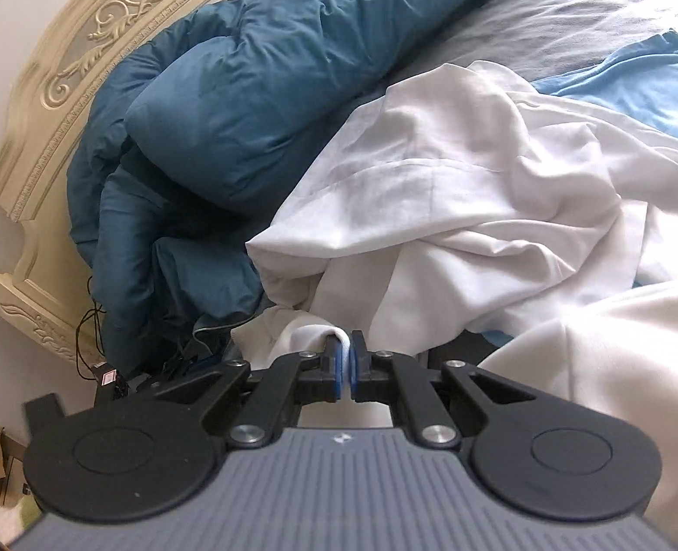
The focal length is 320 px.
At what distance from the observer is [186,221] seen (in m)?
0.439

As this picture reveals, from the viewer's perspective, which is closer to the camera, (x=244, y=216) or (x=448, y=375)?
(x=448, y=375)

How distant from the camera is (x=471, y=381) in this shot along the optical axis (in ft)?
0.258

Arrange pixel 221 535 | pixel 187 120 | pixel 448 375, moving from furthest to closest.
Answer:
pixel 187 120 > pixel 448 375 > pixel 221 535

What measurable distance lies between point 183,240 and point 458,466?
1.529ft

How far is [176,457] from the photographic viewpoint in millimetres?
48

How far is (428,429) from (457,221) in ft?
0.491

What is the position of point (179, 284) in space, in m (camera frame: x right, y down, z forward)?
(-0.223, 0.013, 0.417)

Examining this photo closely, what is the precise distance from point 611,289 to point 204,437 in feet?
0.705

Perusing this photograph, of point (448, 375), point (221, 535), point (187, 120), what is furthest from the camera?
point (187, 120)

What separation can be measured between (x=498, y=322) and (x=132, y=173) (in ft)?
1.576

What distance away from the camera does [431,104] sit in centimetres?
26.0

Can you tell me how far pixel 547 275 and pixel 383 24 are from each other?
0.436 meters

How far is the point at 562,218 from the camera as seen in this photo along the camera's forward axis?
17.4cm

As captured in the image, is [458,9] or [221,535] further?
[458,9]

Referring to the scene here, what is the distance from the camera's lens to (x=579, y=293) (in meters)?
0.151

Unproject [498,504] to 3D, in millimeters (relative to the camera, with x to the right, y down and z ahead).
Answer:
(26, 37, 38)

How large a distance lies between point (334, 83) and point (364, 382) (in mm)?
410

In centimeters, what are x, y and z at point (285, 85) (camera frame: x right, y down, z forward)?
(-7.0, -24.5, 36.7)

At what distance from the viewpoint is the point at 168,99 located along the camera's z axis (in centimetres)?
34.3

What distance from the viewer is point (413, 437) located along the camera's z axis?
60mm

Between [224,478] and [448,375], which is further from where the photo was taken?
[448,375]

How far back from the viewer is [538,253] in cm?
15.7
